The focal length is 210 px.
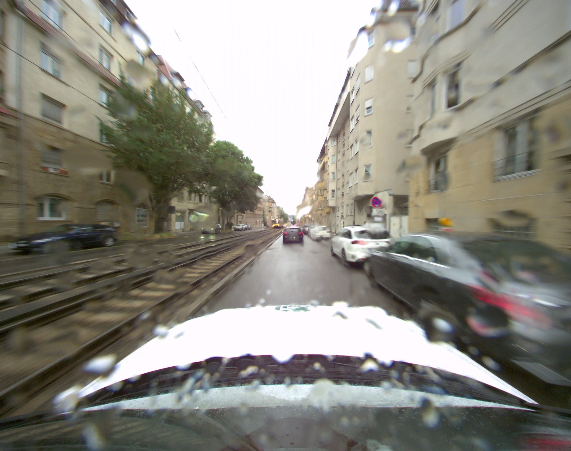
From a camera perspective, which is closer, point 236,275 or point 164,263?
point 236,275

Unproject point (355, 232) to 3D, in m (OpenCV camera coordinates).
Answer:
(2.35, 0.30, 7.62)

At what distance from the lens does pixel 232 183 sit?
36.2m

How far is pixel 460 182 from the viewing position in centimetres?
835

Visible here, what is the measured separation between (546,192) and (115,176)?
1057 inches

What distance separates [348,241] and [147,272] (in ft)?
22.3

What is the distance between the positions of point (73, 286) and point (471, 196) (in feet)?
41.2

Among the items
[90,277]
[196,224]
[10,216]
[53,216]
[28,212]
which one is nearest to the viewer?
[90,277]

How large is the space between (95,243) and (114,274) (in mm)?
8544

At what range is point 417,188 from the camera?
1126 centimetres

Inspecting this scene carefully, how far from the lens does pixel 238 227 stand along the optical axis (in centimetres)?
4854

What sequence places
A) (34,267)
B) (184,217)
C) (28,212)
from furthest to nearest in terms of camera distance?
(184,217)
(28,212)
(34,267)

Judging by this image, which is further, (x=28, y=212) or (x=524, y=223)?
(x=28, y=212)

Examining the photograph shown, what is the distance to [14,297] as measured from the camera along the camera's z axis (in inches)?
189

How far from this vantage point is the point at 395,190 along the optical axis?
17.2 m

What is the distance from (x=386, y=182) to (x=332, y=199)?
52.7ft

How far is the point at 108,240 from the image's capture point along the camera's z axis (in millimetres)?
13612

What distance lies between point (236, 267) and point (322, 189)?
43201mm

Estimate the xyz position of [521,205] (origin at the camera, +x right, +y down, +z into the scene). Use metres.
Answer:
(6.61, -0.54, 6.08)

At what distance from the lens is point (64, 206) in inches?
615

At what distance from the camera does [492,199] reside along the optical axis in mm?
6997

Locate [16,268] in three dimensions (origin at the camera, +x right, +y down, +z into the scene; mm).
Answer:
(-9405, 1496, 7368)
